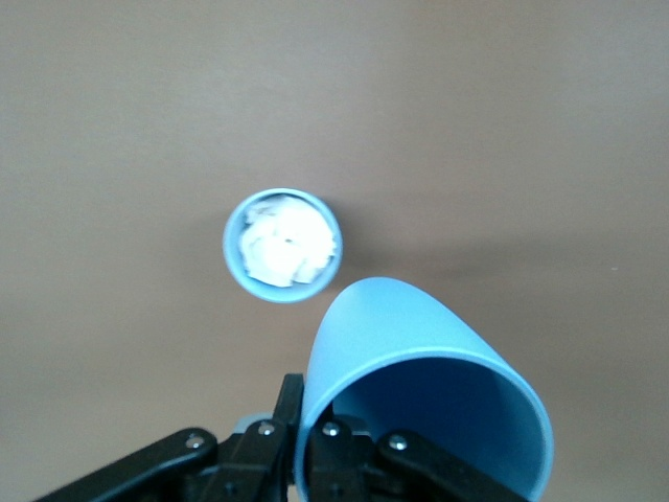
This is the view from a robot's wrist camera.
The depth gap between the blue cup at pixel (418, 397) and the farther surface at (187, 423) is 22.4 centimetres.
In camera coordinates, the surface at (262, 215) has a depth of 30.1 centimetres.
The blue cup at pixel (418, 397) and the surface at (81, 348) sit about 36.7 centimetres from each other.
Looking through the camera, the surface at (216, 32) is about 34.5 centimetres away.
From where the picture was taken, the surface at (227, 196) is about 37.3 centimetres away.
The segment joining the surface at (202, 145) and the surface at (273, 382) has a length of 23.9 centimetres.
